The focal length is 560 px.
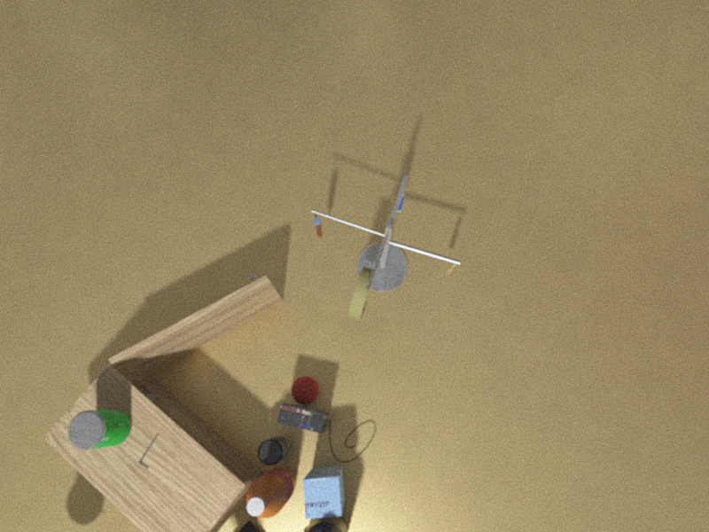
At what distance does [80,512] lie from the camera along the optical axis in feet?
4.102

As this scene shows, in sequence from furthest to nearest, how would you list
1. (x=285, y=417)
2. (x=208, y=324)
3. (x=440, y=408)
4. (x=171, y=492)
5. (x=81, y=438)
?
(x=440, y=408) → (x=208, y=324) → (x=285, y=417) → (x=171, y=492) → (x=81, y=438)

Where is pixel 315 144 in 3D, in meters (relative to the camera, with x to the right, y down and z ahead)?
(-0.105, -0.323, 1.479)

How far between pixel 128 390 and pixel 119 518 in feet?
1.183

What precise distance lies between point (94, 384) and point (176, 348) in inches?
7.68

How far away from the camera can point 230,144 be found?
1.480 metres

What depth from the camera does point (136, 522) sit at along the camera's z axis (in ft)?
3.403

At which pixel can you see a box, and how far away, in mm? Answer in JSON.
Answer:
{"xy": [323, 492], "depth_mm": 1057}

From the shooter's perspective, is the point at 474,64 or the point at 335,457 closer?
the point at 335,457

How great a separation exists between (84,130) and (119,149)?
11.3cm

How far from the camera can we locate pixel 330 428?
4.234 feet

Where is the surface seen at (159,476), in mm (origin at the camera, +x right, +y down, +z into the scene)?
(-369, 399, 1058)

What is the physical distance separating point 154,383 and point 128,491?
1.008 feet

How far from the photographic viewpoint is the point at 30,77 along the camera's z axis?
1534 millimetres

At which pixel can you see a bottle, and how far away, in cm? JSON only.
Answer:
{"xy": [270, 493], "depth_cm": 104.5}

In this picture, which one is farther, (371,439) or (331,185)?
(331,185)

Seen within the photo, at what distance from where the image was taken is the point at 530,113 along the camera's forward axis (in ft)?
4.922

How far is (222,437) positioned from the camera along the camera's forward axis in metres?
1.284

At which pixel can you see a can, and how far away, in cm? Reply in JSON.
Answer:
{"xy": [273, 450], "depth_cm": 115.4}

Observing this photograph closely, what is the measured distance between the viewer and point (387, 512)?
1247 millimetres
